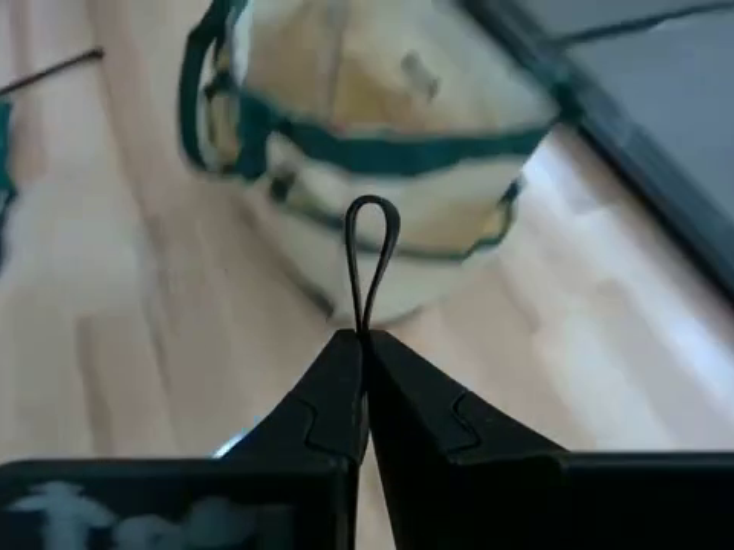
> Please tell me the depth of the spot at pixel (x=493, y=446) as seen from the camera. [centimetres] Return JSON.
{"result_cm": 6.2}
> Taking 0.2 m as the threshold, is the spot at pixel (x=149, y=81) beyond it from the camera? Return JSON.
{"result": true}
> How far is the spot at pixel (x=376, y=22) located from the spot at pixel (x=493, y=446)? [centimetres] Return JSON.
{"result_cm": 28.3}
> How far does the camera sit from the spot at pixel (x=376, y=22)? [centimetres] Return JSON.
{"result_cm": 28.9}
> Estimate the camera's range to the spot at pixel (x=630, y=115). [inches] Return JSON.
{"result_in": 17.8}
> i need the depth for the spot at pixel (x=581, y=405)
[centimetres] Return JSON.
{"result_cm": 30.6}
